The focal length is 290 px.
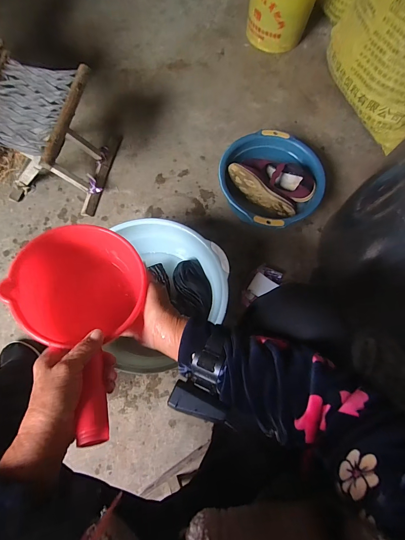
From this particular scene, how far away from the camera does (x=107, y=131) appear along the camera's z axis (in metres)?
1.09

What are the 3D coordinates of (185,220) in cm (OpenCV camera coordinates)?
(-5.8, -15.8, 93.9)

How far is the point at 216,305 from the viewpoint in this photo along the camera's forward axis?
27.87 inches

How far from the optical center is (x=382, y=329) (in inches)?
33.64

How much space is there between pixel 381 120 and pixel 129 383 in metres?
1.23

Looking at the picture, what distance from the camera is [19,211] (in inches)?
36.57

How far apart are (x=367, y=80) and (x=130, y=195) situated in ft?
3.04

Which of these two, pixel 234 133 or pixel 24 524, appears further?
pixel 234 133

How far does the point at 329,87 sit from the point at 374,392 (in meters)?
1.24

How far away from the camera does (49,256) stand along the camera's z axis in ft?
1.36

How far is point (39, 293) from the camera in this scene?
41.5cm

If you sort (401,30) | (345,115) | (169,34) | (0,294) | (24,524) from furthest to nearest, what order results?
1. (169,34)
2. (345,115)
3. (401,30)
4. (0,294)
5. (24,524)

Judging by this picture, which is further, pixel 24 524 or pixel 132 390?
pixel 132 390

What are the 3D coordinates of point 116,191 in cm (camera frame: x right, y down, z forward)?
(-28.9, -26.3, 97.3)

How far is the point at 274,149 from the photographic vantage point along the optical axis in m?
0.93

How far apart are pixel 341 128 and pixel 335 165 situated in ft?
0.60

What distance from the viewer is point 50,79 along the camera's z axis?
31.50 inches

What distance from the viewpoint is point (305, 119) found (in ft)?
3.92

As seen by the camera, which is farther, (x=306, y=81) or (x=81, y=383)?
(x=306, y=81)

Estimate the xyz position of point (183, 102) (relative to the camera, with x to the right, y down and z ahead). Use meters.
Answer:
(-0.076, -0.651, 1.152)

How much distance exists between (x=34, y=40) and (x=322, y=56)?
1317 mm

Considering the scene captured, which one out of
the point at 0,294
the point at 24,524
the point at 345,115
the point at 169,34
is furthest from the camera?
the point at 169,34

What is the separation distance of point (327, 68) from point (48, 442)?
164.3 centimetres
